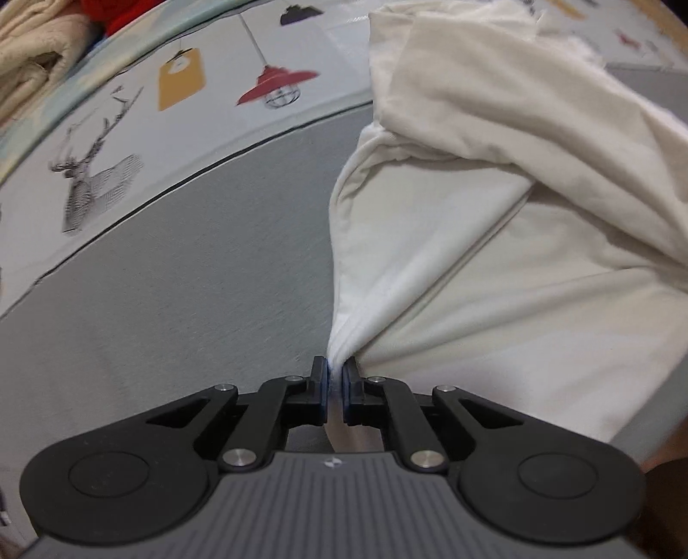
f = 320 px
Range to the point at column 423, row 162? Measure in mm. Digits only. 180
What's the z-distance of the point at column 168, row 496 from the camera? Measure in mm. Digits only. 44
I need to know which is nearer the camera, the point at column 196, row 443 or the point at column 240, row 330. point at column 196, row 443
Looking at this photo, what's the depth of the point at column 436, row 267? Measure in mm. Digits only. 157
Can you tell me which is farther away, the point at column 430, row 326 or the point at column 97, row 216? point at column 97, row 216
